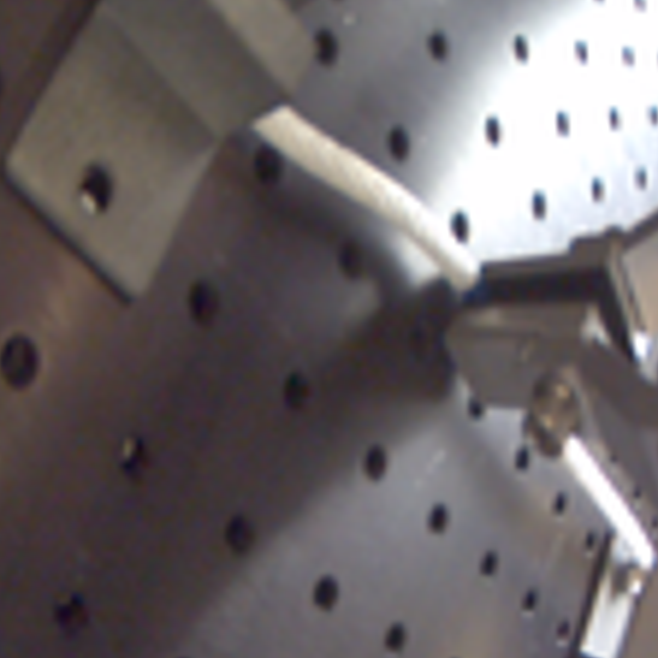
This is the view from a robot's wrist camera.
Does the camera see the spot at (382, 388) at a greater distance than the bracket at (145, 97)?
yes
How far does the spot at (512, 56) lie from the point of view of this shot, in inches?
The camera is 7.4 in from the spot at (512, 56).
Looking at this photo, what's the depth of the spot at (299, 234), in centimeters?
Estimated at 14.5 cm.
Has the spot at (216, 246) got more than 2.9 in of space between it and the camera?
yes
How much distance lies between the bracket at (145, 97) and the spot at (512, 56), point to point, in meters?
Roughly 0.123 m in a straight line.
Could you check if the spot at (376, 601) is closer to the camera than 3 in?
no
